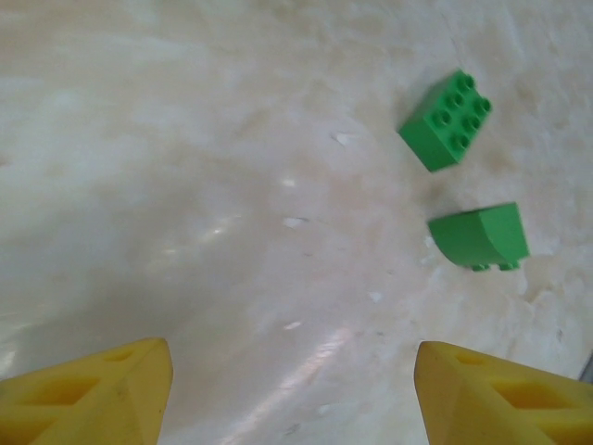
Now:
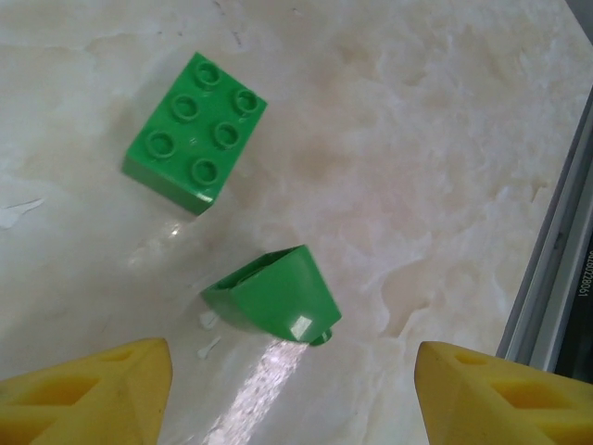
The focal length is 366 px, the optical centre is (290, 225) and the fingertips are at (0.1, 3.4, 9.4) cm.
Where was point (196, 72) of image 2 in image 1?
[463, 80]
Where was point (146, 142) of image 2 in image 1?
[437, 113]
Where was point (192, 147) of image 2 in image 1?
[454, 125]
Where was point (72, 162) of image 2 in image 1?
[375, 118]
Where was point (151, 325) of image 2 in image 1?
[400, 232]
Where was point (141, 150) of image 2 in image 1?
[431, 117]
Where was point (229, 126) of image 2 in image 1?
[476, 117]
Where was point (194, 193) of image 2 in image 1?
[450, 153]
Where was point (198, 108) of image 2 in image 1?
[464, 102]
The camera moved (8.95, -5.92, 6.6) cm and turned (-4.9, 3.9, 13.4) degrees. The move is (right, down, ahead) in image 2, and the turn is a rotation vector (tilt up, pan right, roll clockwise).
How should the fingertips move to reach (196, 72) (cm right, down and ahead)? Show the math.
Same point in image 1: (463, 80)
Lens distortion: small
Without the rotation = (463, 80) rotated by (4.9, -3.9, -13.4) degrees = (398, 13)
Shift in x = 398 - 196 = 202 px
Pixels from centre = 398 - 290 = 108 px
Depth = (focal length · move right - pixels from centre · move ahead) / shift = (366 · 8.95 - 108 · 6.6) / 202 = (3275.7 - 712.8) / 202 = 2562.9 / 202 = 12.7 cm
Right of the camera = (x - centre x) · depth / focal length = (196 - 290) · 12.7 / 366 = -3.3 cm
Down from the camera = (y - centre y) · depth / focal length = (72 - 225) · 12.7 / 366 = -5.3 cm
From the fingertips = (right, down, depth) - fingertips = (-3.3, -5.3, 12.7) - (0.1, 3.4, 9.4) = (-3.4, -8.7, 3.3) cm
Between the fingers? no
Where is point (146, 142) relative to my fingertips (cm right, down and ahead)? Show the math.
Same point in image 1: (437, 113)
Lens distortion: small
Without the rotation = (437, 113) rotated by (4.9, -3.9, -13.4) degrees = (380, 52)
Shift in x = 380 - 146 = 234 px
Pixels from centre = 380 - 290 = 90 px
Depth = (focal length · move right - pixels from centre · move ahead) / shift = (366 · 8.95 - 90 · 6.6) / 234 = (3275.7 - 594) / 234 = 2681.7 / 234 = 11.5 cm
Right of the camera = (x - centre x) · depth / focal length = (146 - 290) · 11.5 / 366 = -4.5 cm
Down from the camera = (y - centre y) · depth / focal length = (142 - 225) · 11.5 / 366 = -2.6 cm
From the fingertips = (right, down, depth) - fingertips = (-4.5, -2.6, 11.5) - (0.1, 3.4, 9.4) = (-4.6, -6.0, 2.1) cm
Between the fingers? no
